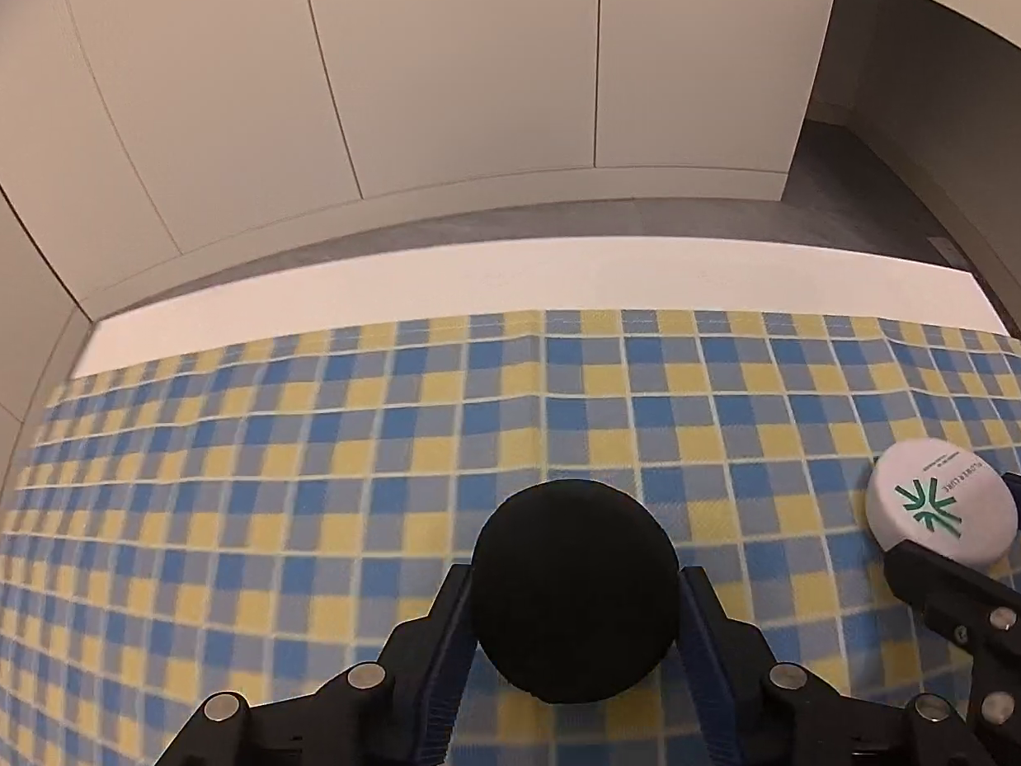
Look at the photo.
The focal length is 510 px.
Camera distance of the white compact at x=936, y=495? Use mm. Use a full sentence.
The photo places the white compact at x=936, y=495 at a depth of 125 mm.
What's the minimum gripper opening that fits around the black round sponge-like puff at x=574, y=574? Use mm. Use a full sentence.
Edge to edge, the black round sponge-like puff at x=574, y=574 spans 45 mm.
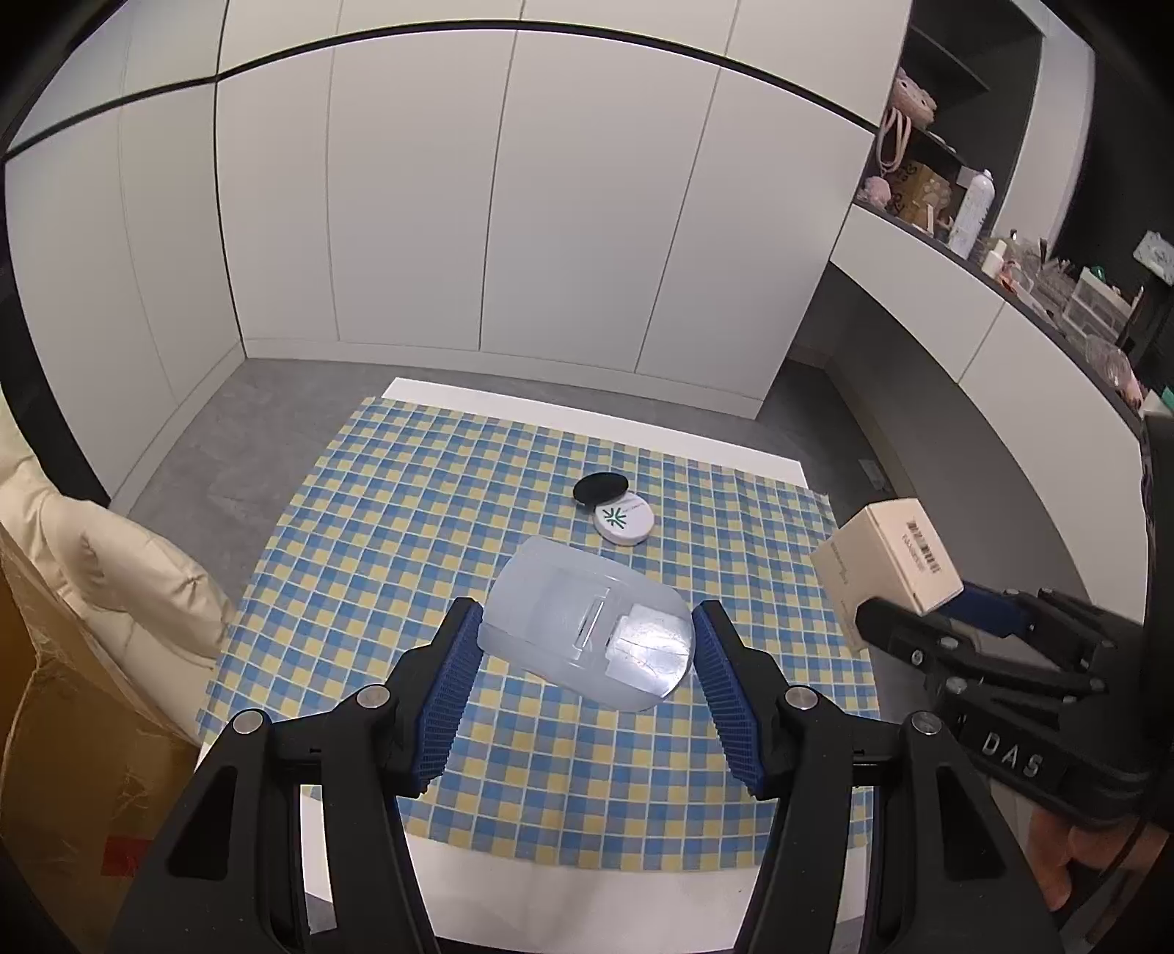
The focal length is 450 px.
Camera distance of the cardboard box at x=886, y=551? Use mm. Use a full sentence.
The photo places the cardboard box at x=886, y=551 at a depth of 149 mm.
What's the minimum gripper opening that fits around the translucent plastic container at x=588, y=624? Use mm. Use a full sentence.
Edge to edge, the translucent plastic container at x=588, y=624 spans 34 mm.
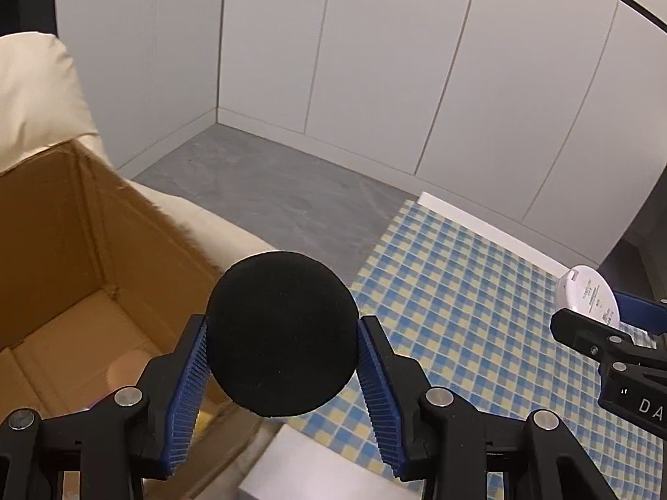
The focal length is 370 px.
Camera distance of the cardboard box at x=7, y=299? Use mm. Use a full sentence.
The photo places the cardboard box at x=7, y=299 at a depth of 316 mm.
